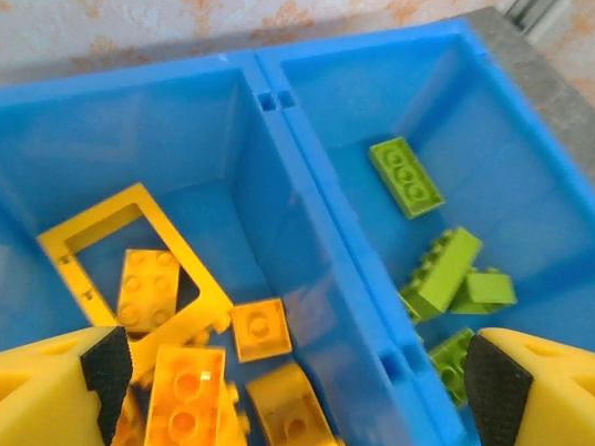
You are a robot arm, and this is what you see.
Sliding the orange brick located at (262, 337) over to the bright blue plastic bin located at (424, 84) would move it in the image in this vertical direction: up.
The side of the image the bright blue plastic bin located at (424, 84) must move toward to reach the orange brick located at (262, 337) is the left.
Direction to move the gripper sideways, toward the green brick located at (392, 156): right.
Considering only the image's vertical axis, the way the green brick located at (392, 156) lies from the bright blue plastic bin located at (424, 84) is down.
